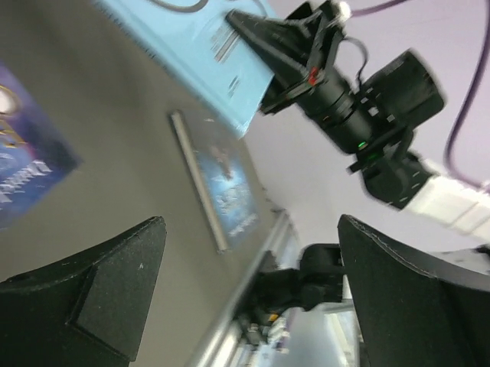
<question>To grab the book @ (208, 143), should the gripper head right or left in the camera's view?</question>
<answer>Left.</answer>
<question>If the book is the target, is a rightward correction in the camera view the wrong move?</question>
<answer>Yes.</answer>
